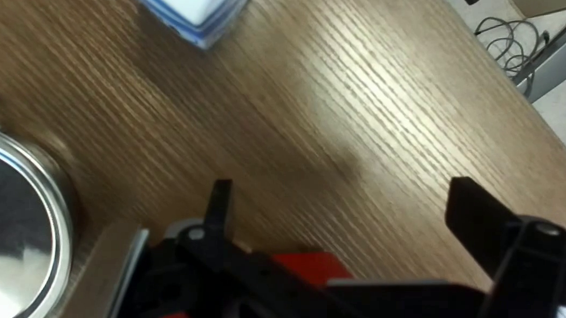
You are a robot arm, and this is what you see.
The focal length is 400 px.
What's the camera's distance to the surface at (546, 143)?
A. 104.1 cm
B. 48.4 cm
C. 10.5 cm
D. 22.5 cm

D. 22.5 cm

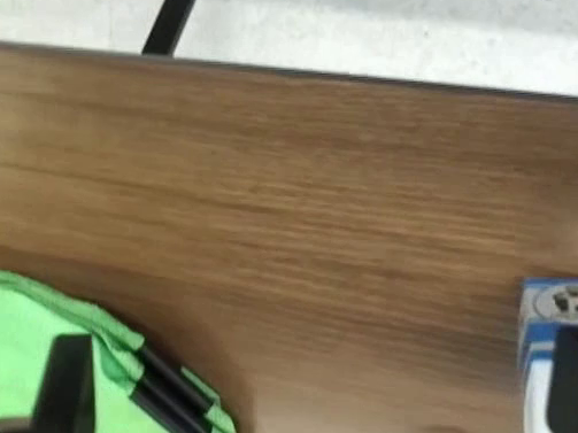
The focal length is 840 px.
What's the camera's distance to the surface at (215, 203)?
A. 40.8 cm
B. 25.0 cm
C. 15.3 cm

A. 40.8 cm

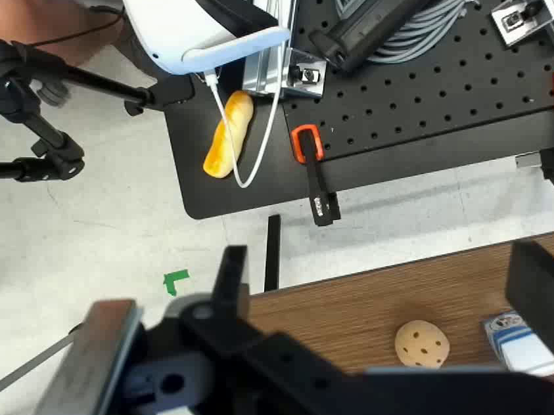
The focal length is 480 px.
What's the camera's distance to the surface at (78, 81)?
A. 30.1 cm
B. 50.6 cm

B. 50.6 cm

